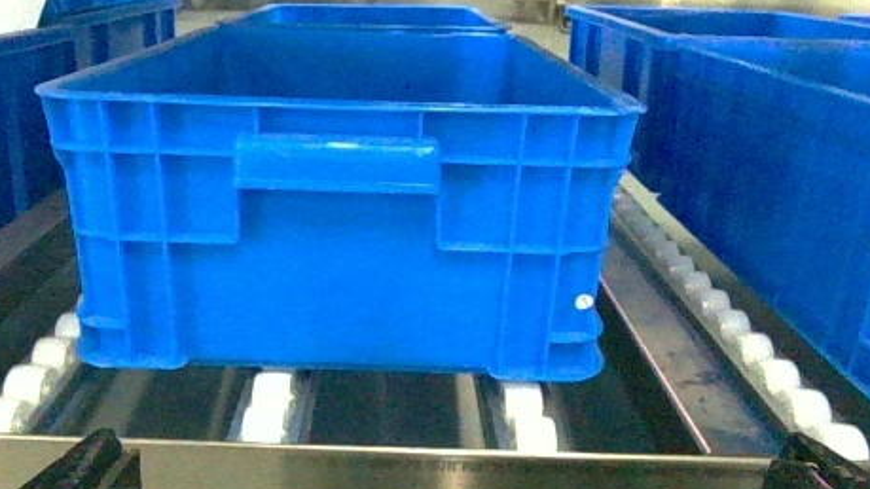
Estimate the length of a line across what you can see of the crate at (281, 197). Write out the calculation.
Real span ≈ 29.0 cm
Endpoints: (68, 192), (610, 207)
Span in the image = √((610 − 68)² + (207 − 192)²) = 542 px
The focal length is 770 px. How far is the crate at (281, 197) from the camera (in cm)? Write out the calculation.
Depth = focal length × real span ÷ span in the image = 770 × 29.0 ÷ 542 = 41.2 cm
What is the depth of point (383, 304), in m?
0.430
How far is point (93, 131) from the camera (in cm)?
39.0
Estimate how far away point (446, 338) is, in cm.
43.8
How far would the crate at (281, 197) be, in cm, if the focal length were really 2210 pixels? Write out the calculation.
Depth = focal length × real span ÷ span in the image = 2210 × 29.0 ÷ 542 = 118.2 cm
